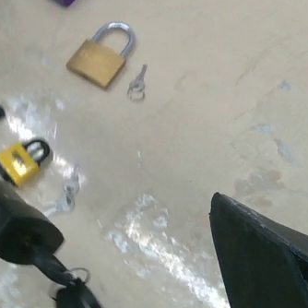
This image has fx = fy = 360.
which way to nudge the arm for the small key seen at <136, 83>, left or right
Easy: right.
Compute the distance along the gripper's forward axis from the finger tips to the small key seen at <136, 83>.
About 12.2 inches along the axis.
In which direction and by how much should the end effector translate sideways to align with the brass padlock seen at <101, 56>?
Looks like 0.2 inches left.
